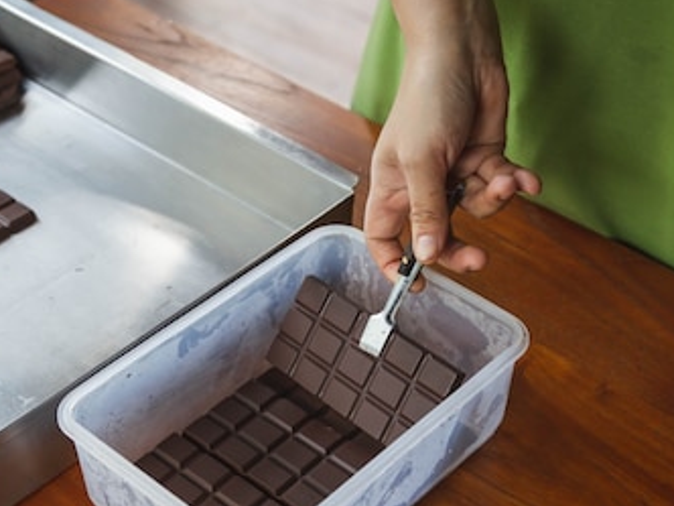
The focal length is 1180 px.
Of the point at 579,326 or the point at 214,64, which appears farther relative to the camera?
the point at 214,64

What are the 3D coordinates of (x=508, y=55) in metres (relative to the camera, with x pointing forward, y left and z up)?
(1.17, -0.17, 0.19)

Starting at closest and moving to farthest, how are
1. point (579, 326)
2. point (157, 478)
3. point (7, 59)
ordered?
point (157, 478) → point (579, 326) → point (7, 59)

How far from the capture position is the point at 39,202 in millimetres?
1130

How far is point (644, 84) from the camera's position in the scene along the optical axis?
1.10 metres

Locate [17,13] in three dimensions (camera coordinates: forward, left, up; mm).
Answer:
(1261, 337, 252)

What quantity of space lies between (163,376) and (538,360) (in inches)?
12.6

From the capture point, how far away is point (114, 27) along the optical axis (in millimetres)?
1368

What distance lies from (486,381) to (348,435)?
4.7 inches

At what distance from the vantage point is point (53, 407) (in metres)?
0.82

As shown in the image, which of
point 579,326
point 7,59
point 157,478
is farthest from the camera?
point 7,59

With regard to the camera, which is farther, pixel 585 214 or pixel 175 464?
pixel 585 214

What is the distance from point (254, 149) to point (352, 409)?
1.06 ft

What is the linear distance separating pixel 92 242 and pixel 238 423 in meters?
0.29

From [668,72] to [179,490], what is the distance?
60cm

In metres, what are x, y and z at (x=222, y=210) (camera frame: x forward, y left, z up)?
(1.13, 0.11, 0.04)

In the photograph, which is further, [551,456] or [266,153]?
[266,153]

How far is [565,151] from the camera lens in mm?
1180

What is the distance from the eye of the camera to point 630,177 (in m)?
1.16

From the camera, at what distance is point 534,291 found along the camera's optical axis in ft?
3.46

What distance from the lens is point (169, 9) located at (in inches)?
118

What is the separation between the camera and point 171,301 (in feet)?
3.35

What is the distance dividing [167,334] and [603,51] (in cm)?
51
